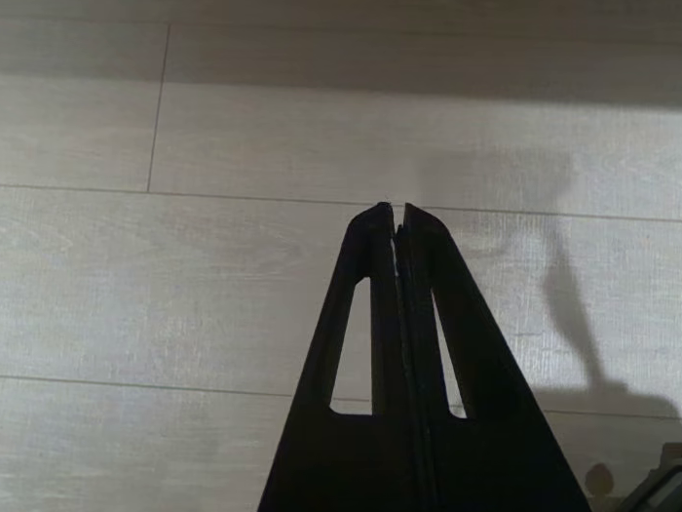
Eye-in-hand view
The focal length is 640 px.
> At what distance from the camera does the spot at pixel column 91, row 406 appear? A rough figure will do.
25 inches.
> The spot at pixel column 78, row 8 is how far from the camera? A rough figure will do.
28 inches.
> Distance from camera to the spot at pixel column 657, row 104: does it exceed 10 inches? Return a boolean.
True
> At what distance from the camera does the spot at pixel column 174, row 114 appear? A rough figure will do.
27 inches.
